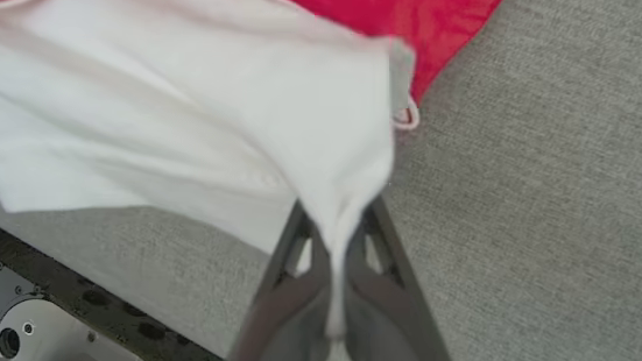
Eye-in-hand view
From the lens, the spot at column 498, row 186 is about 18.0 cm away.
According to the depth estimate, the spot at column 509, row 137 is 17.7 cm from the camera.
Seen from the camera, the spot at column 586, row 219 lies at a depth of 17.5 cm.
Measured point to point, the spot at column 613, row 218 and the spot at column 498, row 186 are 3.4 cm apart.
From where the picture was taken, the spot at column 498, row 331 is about 18.7 cm away.
